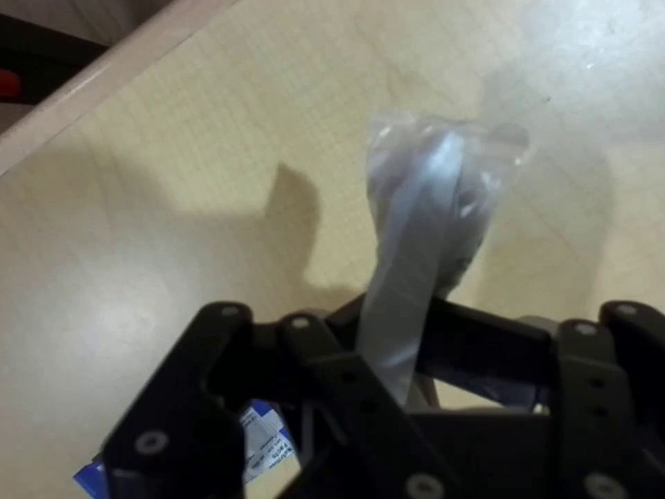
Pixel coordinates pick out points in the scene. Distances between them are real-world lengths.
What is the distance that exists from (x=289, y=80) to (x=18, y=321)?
22.5 centimetres

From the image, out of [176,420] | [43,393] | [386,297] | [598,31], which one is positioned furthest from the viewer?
[43,393]

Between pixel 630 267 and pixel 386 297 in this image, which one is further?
pixel 630 267

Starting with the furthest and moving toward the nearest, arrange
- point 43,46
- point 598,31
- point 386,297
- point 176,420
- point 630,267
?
point 43,46
point 630,267
point 598,31
point 386,297
point 176,420

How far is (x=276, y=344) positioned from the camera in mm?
116

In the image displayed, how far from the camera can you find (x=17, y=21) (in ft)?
1.64

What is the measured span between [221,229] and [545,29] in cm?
19.2

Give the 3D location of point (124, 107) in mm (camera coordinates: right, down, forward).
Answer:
(-115, -79, 275)

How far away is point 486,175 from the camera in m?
0.14

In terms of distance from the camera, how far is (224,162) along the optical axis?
10.92 inches

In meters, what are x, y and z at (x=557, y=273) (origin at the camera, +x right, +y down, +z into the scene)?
(0.119, 0.013, 0.276)

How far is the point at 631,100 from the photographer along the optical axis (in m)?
0.26

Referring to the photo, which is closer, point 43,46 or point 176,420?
point 176,420

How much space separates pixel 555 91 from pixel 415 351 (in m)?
0.20

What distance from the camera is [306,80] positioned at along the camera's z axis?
0.26m

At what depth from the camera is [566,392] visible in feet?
0.30

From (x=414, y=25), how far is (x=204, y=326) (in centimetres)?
20.1

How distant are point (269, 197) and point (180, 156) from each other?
55 millimetres

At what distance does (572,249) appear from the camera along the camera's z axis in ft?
0.90

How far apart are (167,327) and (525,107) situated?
0.23m

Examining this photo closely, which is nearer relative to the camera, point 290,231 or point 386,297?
point 386,297

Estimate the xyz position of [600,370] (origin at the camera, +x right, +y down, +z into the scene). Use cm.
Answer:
(5.0, 2.3, 9.8)

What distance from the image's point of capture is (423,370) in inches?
3.94
